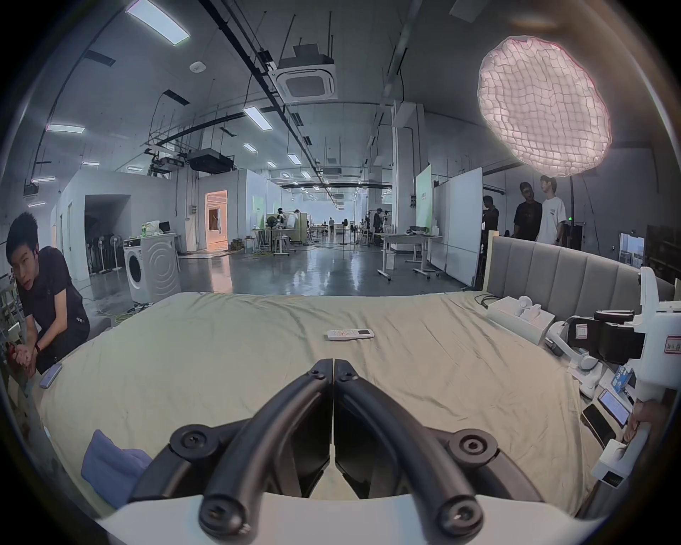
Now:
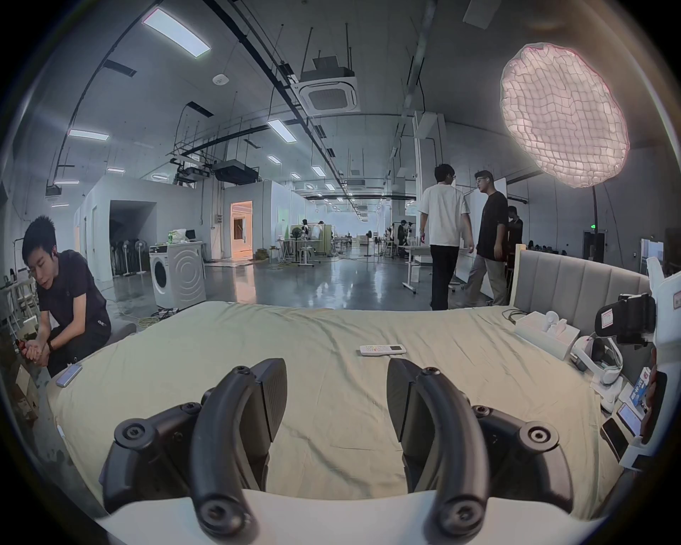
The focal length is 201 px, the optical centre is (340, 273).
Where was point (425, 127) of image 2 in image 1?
[403, 116]
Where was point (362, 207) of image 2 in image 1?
[339, 196]
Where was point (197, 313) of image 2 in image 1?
[169, 304]
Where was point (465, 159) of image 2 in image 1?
[442, 148]
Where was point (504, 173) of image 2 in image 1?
[482, 164]
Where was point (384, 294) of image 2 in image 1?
[360, 281]
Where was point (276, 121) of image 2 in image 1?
[252, 108]
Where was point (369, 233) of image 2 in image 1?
[345, 222]
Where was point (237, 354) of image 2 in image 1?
[206, 344]
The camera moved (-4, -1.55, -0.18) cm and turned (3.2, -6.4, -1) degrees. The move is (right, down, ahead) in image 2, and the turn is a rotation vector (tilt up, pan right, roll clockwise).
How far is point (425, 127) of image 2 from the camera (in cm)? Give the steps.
Match in image 1: (403, 116)
Lens distortion: too large to triangulate
Depth by eye ≈ 369.5 cm
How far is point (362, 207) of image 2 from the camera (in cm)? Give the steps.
Match in image 1: (339, 196)
Lens distortion: small
Corrected for the turn = (339, 196) rotated by (-3.2, 6.4, 1) degrees = (363, 208)
Disparity in x = 363 - 362 = 1 px, too small to triangulate
Depth by eye ≈ 703.1 cm
